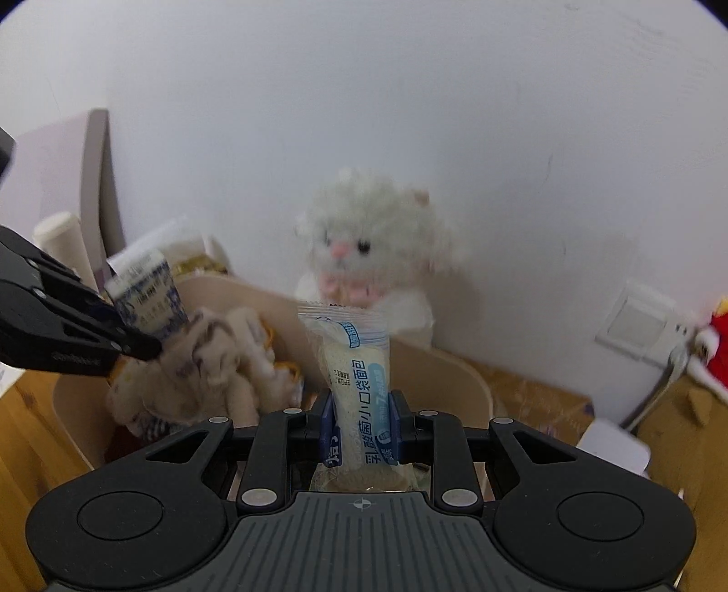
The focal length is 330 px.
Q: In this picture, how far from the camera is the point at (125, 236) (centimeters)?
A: approx. 52.5 cm
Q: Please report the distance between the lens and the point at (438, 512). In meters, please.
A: approx. 0.053 m
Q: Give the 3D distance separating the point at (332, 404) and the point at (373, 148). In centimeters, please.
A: approx. 29.0 cm
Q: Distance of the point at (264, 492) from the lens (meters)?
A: approx. 0.058 m
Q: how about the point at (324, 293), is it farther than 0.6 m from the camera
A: no
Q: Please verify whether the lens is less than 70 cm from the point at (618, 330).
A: yes
